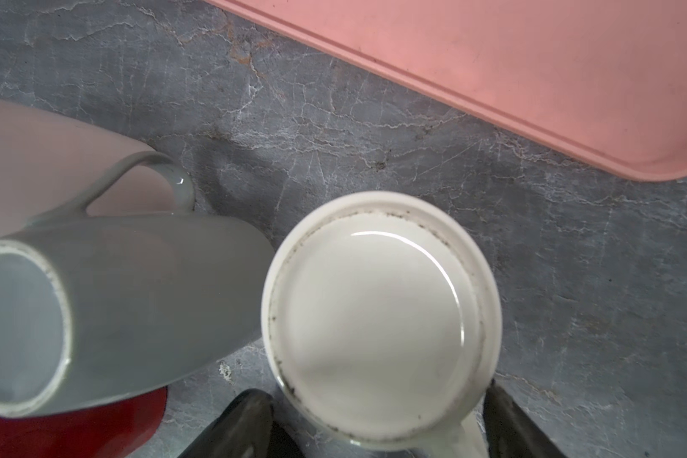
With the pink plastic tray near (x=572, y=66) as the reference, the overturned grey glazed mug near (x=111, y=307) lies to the left in the picture.
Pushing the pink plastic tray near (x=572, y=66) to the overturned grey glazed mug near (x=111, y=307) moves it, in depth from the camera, closer
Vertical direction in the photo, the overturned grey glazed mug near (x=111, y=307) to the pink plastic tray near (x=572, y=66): up.
